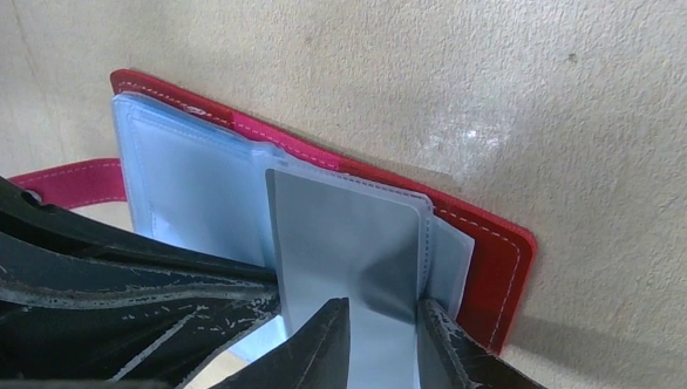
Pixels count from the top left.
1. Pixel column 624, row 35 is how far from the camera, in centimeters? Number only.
9.3
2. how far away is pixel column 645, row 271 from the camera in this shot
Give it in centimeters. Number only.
10.7
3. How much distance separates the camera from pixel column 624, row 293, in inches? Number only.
4.4
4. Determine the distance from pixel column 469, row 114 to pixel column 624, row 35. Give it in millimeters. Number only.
36
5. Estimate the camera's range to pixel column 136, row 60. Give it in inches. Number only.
7.4
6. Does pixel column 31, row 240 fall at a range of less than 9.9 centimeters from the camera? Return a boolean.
False
